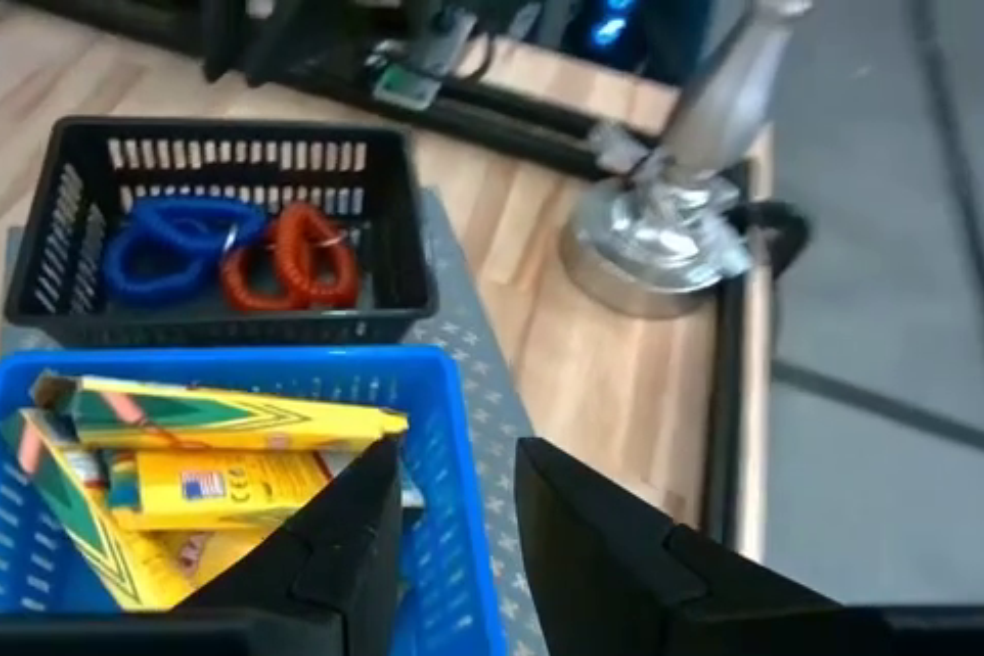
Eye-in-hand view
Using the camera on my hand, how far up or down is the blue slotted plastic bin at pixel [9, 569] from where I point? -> Down: 78 mm.
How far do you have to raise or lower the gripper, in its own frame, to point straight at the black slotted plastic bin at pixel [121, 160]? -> Up: 36 mm.
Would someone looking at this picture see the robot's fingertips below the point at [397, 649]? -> No.
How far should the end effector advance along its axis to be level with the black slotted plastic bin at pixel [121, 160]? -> 226 mm.
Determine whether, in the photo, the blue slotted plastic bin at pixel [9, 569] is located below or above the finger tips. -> Below.
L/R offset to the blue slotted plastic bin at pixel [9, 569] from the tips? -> Left: 136 mm.
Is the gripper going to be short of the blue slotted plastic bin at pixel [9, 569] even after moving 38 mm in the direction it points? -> Yes.
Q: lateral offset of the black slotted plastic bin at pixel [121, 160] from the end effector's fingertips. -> Left: 144 mm.
